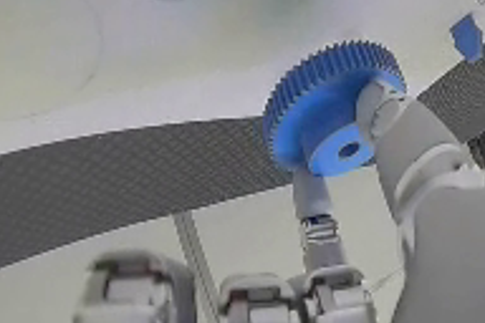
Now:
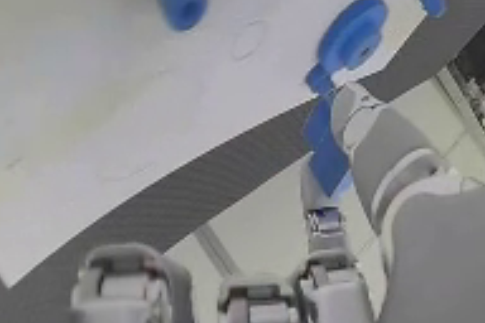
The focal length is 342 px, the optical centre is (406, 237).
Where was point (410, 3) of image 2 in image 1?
[441, 36]
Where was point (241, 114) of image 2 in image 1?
[186, 94]
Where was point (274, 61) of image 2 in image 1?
[234, 29]
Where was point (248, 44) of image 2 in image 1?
out of view
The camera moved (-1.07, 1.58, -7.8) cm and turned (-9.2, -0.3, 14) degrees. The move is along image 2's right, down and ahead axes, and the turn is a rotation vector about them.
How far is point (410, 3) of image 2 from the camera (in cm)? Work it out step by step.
In image 1: (441, 36)
Lens distortion: too large to triangulate
Depth by eye ≈ 29.1 cm
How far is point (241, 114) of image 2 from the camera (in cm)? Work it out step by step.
In image 1: (186, 94)
Lens distortion: too large to triangulate
Depth by eye ≈ 22.1 cm
